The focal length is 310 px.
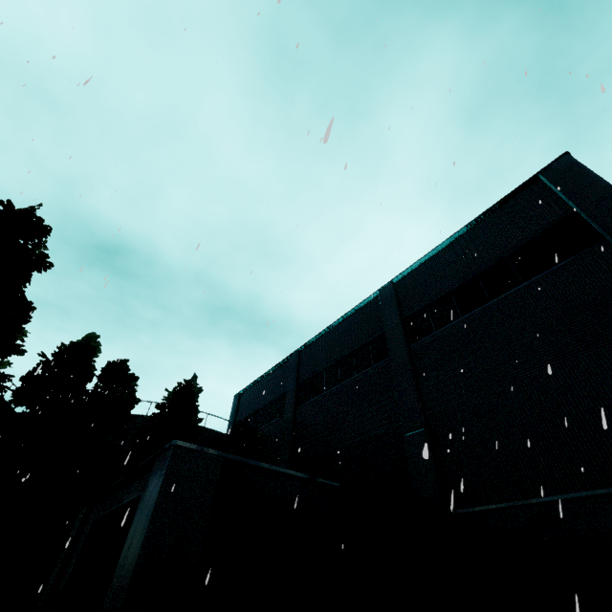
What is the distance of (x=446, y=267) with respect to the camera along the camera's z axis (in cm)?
1338

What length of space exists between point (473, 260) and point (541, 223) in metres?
2.45

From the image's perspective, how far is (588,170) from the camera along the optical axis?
9.99 meters

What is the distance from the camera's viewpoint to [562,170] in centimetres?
1074

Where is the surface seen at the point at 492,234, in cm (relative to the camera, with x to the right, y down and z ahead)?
(743, -283, 1216)

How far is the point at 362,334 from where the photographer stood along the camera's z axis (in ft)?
52.2

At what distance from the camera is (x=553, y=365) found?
27.9 ft

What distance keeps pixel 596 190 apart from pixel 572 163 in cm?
174

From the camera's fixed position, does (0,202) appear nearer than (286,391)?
Yes

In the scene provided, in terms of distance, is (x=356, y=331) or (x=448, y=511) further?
(x=356, y=331)

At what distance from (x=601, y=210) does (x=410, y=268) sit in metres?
7.00

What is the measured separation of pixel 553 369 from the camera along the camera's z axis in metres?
8.46

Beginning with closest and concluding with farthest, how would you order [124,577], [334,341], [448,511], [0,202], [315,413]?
[124,577], [448,511], [0,202], [315,413], [334,341]

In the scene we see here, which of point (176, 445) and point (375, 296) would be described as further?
point (375, 296)

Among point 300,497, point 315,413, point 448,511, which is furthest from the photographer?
point 315,413

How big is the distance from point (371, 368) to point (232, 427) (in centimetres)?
1386

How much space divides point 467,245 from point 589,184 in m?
4.12

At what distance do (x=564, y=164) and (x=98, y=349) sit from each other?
22881 millimetres

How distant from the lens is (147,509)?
495 centimetres

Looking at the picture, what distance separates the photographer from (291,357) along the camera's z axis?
20.7 metres

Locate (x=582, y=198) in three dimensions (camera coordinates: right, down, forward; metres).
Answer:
(8.81, -3.42, 9.73)

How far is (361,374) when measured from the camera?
14.6m

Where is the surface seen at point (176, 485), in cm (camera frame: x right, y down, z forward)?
(-215, 297, 507)
